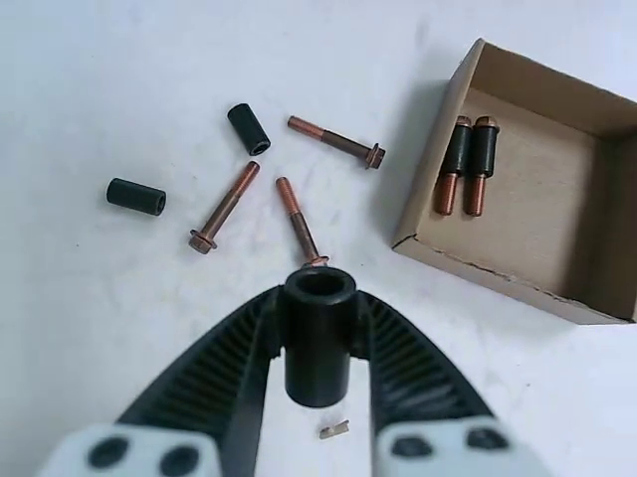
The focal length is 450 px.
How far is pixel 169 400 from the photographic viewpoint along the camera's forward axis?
8.8cm

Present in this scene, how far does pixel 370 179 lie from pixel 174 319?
16.7 centimetres

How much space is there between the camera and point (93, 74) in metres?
0.320

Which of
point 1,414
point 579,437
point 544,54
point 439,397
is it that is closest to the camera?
point 439,397

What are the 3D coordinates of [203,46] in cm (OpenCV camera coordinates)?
(-9.2, -14.3, 33.5)

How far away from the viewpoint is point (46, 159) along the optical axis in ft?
0.999

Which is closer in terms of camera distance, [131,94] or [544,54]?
[131,94]

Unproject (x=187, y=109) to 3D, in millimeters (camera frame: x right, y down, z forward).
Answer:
(-101, -93, 324)

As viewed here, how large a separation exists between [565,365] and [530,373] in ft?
0.092

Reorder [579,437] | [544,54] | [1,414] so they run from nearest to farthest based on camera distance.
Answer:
[1,414] → [579,437] → [544,54]

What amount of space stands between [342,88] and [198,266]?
0.170 metres

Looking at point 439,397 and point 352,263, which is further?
point 352,263

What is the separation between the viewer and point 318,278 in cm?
13.5

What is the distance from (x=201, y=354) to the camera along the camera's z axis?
104 millimetres

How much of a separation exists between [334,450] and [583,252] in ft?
0.760

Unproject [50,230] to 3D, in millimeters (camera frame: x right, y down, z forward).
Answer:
(-182, -6, 296)

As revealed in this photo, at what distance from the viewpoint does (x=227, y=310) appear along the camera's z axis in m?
0.299

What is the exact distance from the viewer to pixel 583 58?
37.5 cm

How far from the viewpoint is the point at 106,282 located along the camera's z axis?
0.963 ft

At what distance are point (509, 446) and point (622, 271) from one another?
28.9 cm

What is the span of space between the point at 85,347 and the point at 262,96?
208 mm

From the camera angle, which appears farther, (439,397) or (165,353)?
(165,353)

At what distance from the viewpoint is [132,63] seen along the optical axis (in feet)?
1.068
